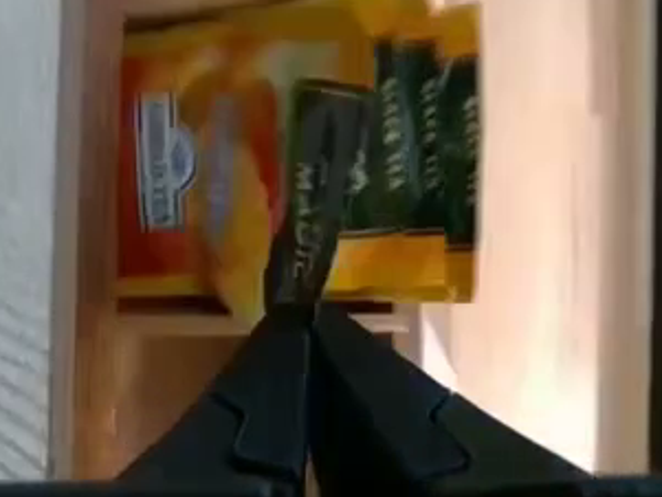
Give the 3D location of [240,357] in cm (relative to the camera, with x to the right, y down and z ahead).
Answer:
(-1.1, 1.3, 8.4)

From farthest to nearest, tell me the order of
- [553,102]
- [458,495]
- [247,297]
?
[553,102]
[247,297]
[458,495]

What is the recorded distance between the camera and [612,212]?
0.897ft

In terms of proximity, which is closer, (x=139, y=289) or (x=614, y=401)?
(x=139, y=289)

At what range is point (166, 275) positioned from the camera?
5.91 inches

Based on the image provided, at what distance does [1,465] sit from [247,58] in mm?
116

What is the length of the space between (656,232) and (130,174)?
20.8 cm

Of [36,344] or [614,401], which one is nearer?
[36,344]

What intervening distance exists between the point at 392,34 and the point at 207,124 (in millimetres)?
45

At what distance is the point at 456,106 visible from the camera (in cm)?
16.0

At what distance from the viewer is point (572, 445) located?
0.258 metres

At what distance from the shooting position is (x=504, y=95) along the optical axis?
25.5 centimetres

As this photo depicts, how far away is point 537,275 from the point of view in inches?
10.07

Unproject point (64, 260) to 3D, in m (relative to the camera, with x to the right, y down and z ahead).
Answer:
(-0.069, 0.003, 0.178)

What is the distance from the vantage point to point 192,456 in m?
0.061

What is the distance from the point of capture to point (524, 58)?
0.852ft

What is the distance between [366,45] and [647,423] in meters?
0.191

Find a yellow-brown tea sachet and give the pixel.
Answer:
(313,188)
